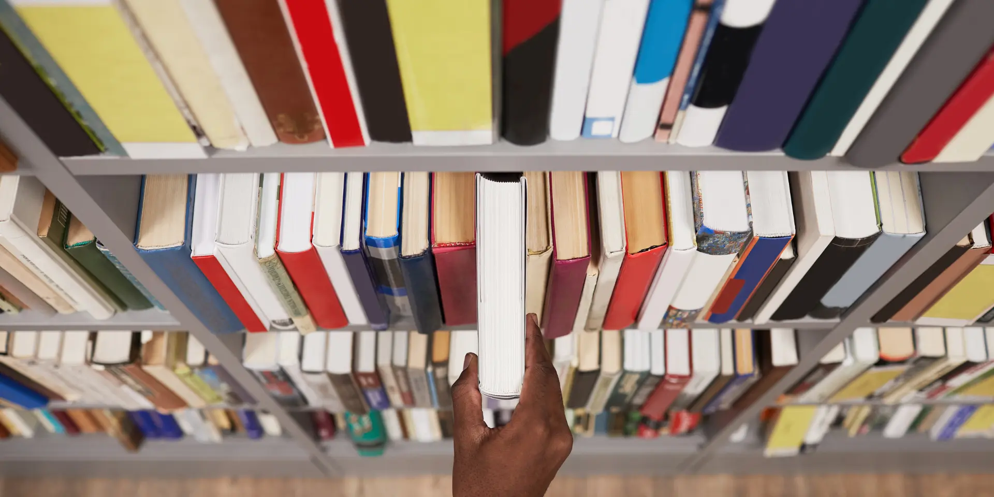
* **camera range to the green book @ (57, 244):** 0.795 meters
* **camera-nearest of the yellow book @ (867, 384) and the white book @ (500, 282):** the white book
